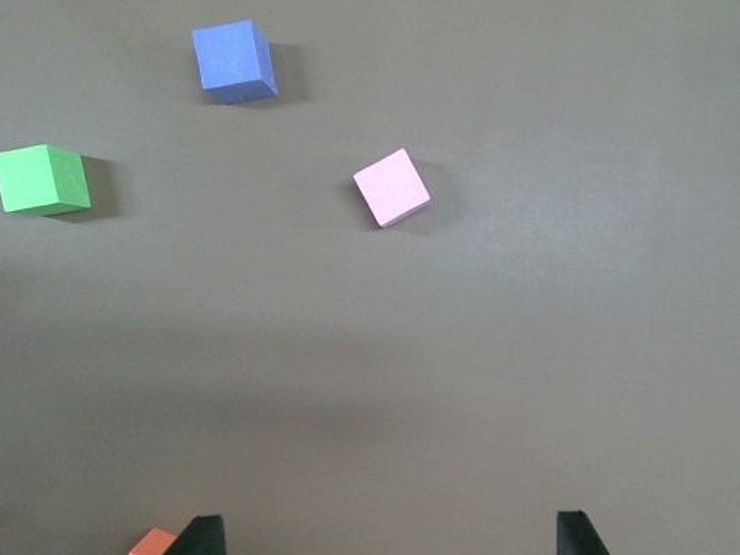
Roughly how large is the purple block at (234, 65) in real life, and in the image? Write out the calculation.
Physical size ≈ 8.0 cm
Edge pixels: (227, 24), (242, 103)
Size in the image = √((242 - 227)² + (103 - 24)²) = 80 px
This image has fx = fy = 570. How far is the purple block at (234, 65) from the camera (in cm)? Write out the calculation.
Distance from the camera = focal length × physical size / size in the image = 570 × 8.0 / 80 = 57.0 cm
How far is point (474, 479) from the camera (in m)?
0.668
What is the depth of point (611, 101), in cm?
62.6
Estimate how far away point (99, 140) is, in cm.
63.8
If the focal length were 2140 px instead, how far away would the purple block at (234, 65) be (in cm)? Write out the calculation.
Distance from the camera = focal length × physical size / size in the image = 2140 × 8.0 / 80 = 214.0 cm
